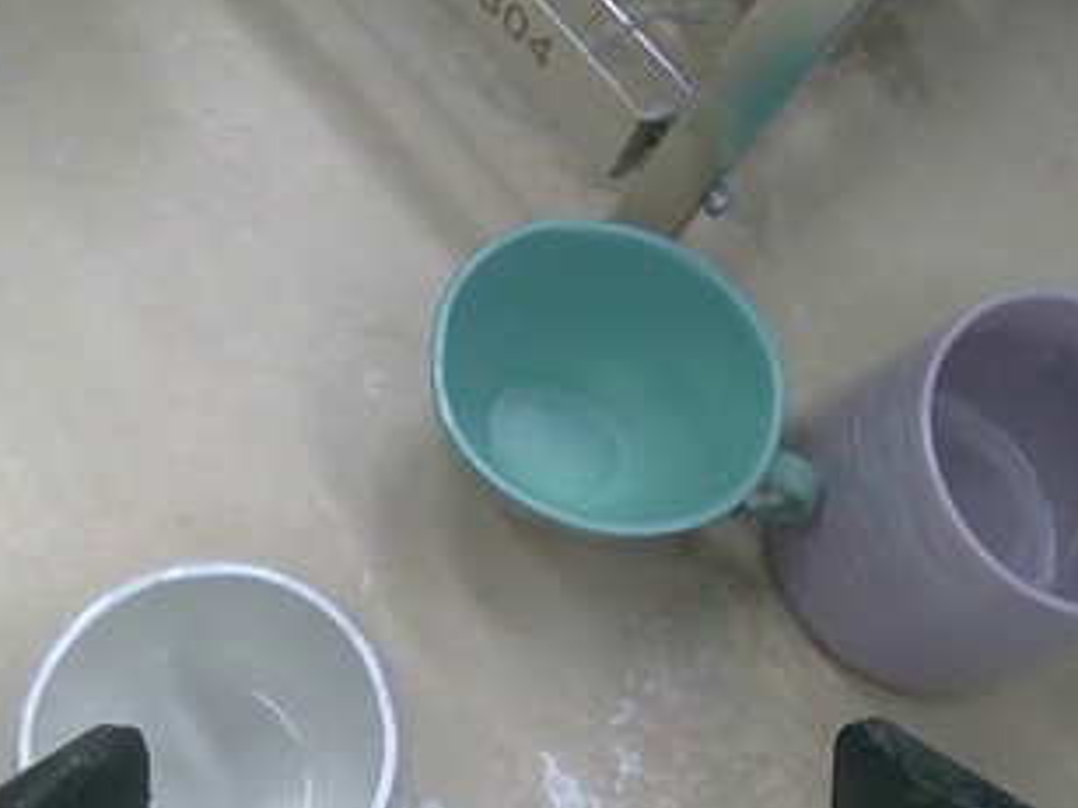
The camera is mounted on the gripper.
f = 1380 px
Question: Reading the image from its top edge downward, does the white cup at (253, 690) come after the pink cup at (1023, 470)? Answer in JSON.
Answer: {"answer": "yes"}

Question: In a frame centered on the white cup at (253, 690) with image x pointing right, is the x coordinate of the pink cup at (1023, 470) positive or negative? Answer in JSON.
Answer: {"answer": "positive"}

Question: To carry something from the pink cup at (1023, 470) over to the white cup at (253, 690), which direction in the camera image does the arm travel, right or left? Answer in JSON.
Answer: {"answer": "left"}

